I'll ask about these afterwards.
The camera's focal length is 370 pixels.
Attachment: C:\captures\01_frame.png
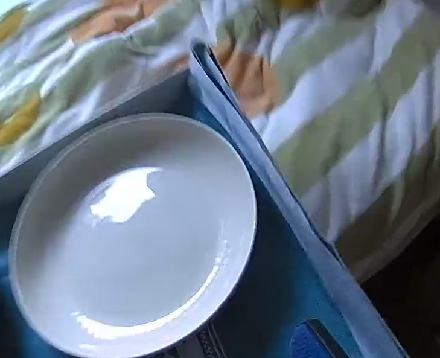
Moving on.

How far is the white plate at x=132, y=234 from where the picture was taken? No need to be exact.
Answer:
26 cm
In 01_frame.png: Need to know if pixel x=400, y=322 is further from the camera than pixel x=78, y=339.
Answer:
yes
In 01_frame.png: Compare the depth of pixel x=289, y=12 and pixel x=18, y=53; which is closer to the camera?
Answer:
pixel x=289, y=12
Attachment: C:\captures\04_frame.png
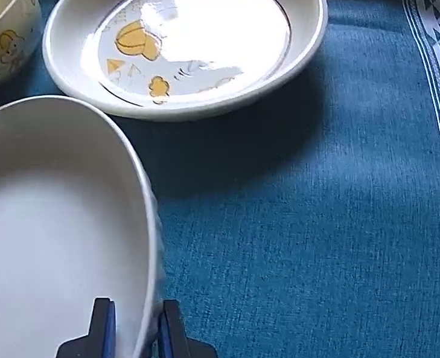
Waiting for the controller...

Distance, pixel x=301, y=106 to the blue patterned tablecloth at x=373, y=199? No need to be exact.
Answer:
6 cm
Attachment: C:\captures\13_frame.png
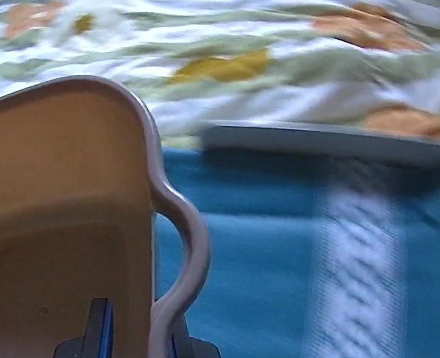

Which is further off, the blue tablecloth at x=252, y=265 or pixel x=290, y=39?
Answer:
pixel x=290, y=39
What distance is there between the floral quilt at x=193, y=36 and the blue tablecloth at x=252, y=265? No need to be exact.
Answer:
66 cm
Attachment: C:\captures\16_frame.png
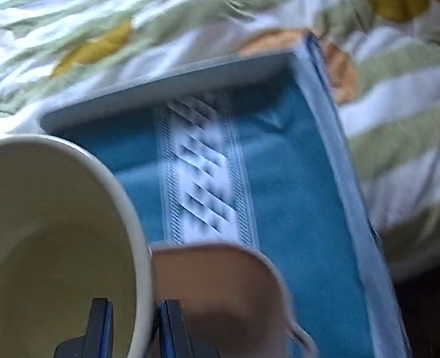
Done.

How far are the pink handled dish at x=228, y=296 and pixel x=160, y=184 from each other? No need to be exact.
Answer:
12 cm
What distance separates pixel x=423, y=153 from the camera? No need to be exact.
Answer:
49 cm
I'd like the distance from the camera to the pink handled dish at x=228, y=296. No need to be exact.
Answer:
24 cm
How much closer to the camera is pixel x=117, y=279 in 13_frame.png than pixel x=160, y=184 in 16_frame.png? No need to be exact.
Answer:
17 cm
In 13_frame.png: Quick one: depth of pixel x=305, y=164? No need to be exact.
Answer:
34 cm
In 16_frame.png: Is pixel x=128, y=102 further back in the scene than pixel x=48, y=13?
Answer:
no
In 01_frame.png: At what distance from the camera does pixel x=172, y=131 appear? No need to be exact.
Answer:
27 cm
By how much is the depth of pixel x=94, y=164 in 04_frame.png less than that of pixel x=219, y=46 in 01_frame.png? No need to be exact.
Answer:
46 cm
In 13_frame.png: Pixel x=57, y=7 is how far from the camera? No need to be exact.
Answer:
97 cm
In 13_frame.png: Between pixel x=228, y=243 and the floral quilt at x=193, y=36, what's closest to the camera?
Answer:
pixel x=228, y=243
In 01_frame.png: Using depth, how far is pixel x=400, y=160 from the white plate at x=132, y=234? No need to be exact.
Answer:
37 cm
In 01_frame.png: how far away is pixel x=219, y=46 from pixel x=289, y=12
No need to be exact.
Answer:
16 cm
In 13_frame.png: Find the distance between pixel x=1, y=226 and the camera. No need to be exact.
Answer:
16 cm
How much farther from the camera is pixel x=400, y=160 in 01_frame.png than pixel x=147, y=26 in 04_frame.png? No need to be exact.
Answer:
23 cm
